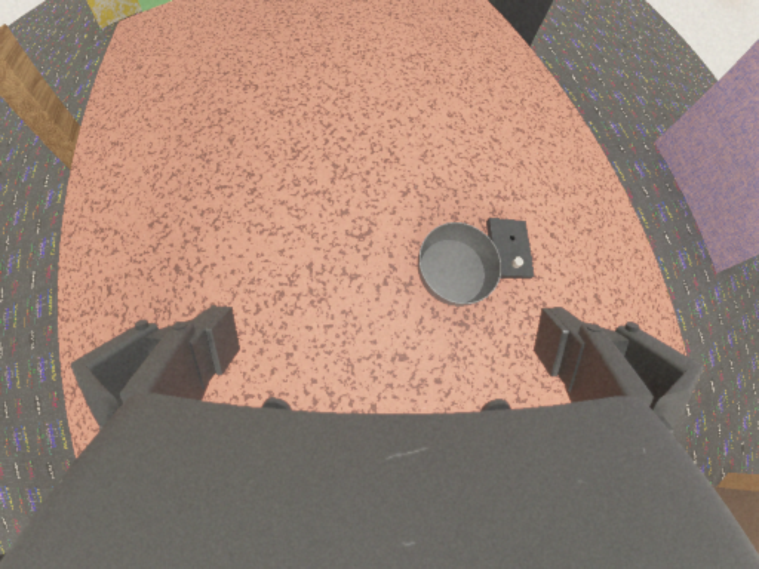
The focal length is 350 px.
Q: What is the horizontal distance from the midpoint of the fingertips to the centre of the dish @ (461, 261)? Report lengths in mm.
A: 157mm
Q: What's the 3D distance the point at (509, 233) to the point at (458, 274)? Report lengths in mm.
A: 90mm
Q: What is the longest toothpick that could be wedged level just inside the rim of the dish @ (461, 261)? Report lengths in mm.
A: 92mm
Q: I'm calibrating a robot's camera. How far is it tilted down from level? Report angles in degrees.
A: 73°
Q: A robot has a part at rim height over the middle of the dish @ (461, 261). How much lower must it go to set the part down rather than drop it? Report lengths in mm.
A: 33mm
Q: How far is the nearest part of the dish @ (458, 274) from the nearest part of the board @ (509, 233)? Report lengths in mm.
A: 8mm
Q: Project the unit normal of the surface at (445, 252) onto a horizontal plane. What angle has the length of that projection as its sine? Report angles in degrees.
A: 0°
